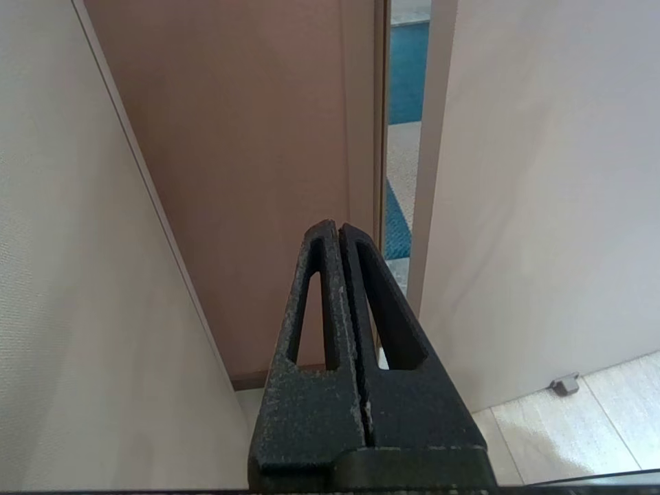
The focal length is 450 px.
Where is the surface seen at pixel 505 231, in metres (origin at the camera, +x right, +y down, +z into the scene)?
(0.221, -0.020, 0.585)

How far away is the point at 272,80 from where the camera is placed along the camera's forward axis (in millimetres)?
620

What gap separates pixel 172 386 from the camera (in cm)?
53.0

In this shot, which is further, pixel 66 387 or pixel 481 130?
pixel 481 130

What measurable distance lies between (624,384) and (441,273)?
0.53 meters

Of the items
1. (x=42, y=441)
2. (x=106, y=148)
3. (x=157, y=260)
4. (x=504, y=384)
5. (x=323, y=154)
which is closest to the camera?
(x=42, y=441)

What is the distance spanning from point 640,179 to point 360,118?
0.36 m

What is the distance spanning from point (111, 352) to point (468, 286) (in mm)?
471

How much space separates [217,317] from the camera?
2.948 ft

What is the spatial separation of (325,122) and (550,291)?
0.42 meters

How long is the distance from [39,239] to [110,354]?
0.13m

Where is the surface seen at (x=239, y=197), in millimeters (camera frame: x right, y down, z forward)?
(-147, -81, 726)

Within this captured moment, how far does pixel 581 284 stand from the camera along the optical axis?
0.70m

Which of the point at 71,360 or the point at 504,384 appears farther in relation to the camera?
the point at 504,384

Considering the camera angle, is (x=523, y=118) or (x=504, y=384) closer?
(x=523, y=118)

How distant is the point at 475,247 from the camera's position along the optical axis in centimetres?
59.7

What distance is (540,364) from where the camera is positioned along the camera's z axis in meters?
0.85

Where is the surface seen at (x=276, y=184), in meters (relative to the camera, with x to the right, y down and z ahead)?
(-0.086, -0.101, 0.726)

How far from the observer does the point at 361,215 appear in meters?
0.78

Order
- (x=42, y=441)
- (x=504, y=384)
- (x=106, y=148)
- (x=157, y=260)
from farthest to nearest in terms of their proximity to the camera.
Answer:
(x=504, y=384), (x=157, y=260), (x=106, y=148), (x=42, y=441)

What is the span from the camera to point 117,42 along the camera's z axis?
548 millimetres

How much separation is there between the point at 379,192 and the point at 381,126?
0.11 metres

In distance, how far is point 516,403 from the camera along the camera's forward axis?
0.88 metres
